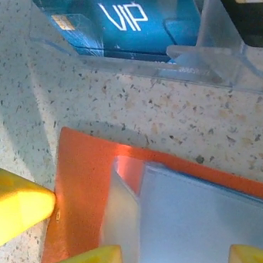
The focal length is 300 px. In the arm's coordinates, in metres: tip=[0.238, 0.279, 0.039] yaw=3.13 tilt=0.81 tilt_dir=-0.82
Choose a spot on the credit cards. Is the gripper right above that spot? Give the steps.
Credit cards: at (124, 14)
Where the gripper would land: (215, 244)
Gap right in the image: about -0.018 m
Gap up in the image: about 0.084 m
Image right, in the arm's axes = (cos(yaw), sin(yaw)) = (cos(3.13), sin(3.13)) = (-1.000, 0.012)
Image up, in the arm's axes = (-sin(yaw), cos(yaw)) = (-0.012, -1.000)
Move = gap right * image right + gap up * image up = -0.018 * (-1.000, 0.012) + 0.084 * (-0.012, -1.000) = (0.017, -0.084) m
New position = tip + move = (0.238, 0.279) + (0.017, -0.084) = (0.255, 0.195) m
Distance to move = sqrt(0.017^2 + (-0.084)^2) = 0.086 m
Lined up (within 0.02 m)? 0.086 >= 0.02, so no
